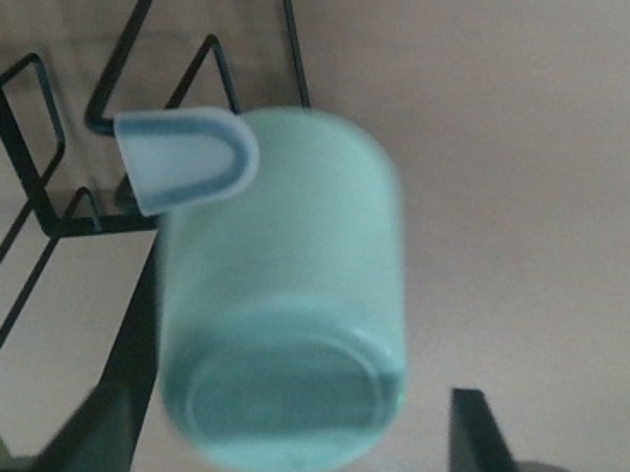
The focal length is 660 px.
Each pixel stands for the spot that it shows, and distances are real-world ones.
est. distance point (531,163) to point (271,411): 180 mm.
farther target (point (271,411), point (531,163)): Point (531,163).
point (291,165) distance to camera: 189 mm.
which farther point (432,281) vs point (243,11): Point (432,281).
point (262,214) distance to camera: 175 mm.
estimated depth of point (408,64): 265 mm.
